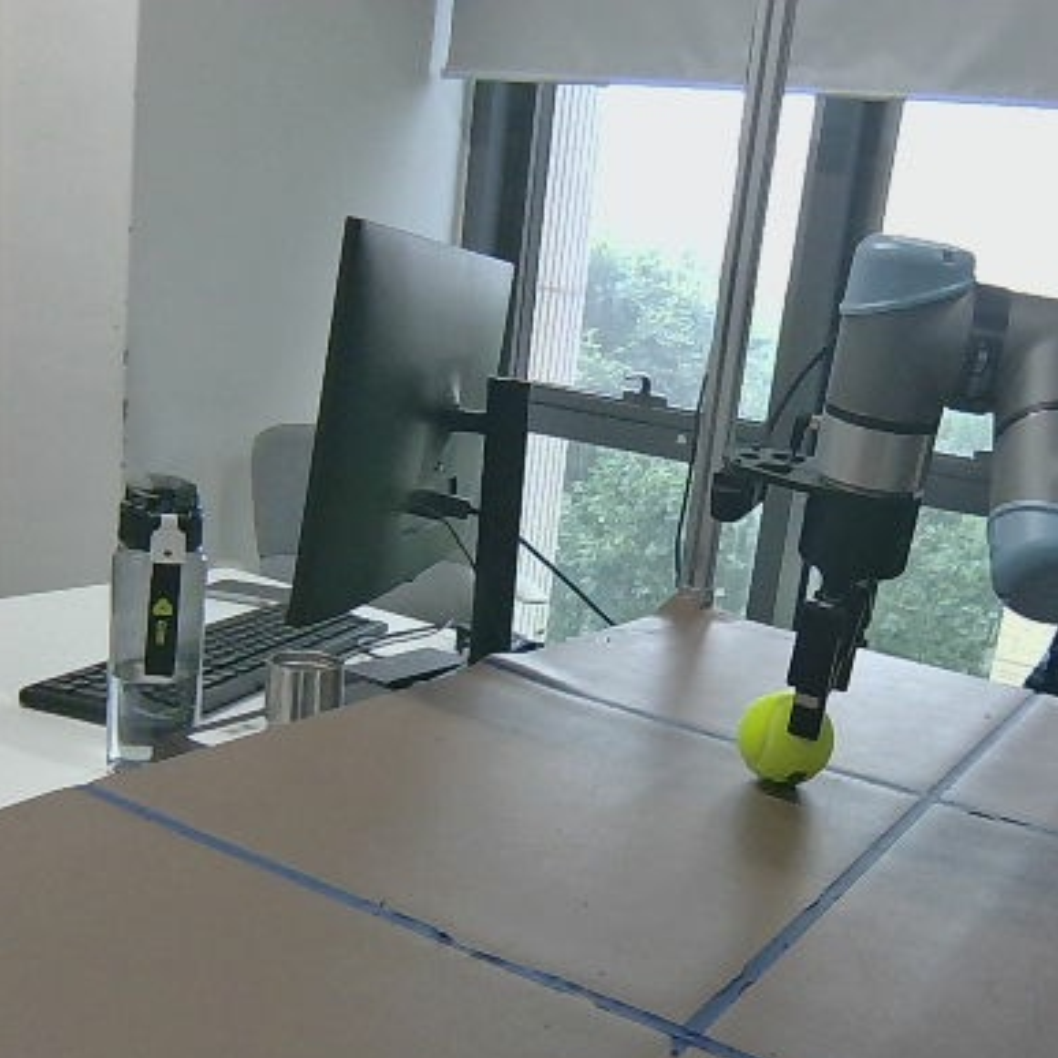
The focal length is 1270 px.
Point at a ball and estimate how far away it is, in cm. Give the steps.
Pixel: (775, 755)
Edge pixels: (747, 714), (822, 768)
Size in pixels = √((822 - 747)² + (768 - 714)²) = 92 px
Real size ≈ 6.5 cm
Depth = focal length × real size / size in pixels = 1270 × 6.5 / 92 = 89.7 cm
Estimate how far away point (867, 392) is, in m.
0.76
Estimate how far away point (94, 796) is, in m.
0.73
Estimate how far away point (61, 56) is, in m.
2.08
